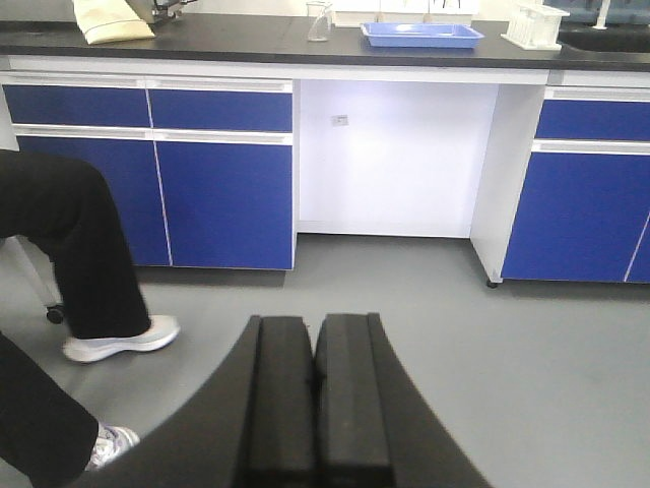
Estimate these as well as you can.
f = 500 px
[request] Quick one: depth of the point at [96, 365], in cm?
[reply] 130 cm
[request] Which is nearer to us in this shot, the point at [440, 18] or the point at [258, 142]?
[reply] the point at [258, 142]
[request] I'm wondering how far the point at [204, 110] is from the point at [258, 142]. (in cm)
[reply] 17 cm
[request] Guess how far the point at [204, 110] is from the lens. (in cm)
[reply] 135 cm
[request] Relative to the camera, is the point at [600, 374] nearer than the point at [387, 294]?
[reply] yep
